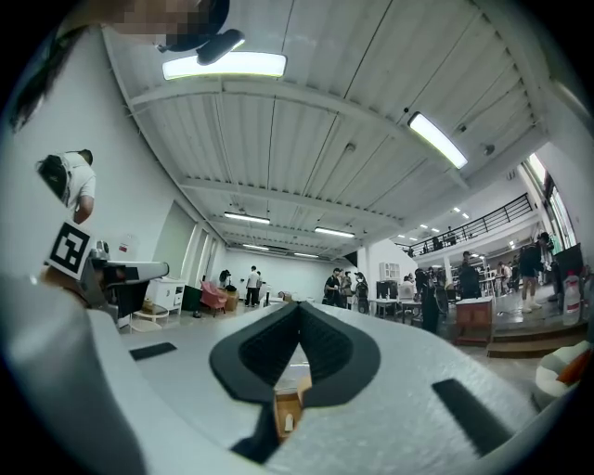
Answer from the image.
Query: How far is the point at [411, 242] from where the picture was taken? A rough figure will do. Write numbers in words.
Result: Five hundred sixty-four centimetres.
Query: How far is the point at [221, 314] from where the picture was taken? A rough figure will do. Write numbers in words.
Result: Three hundred seventeen centimetres.
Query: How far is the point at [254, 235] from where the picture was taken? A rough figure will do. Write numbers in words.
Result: Five hundred forty-three centimetres.
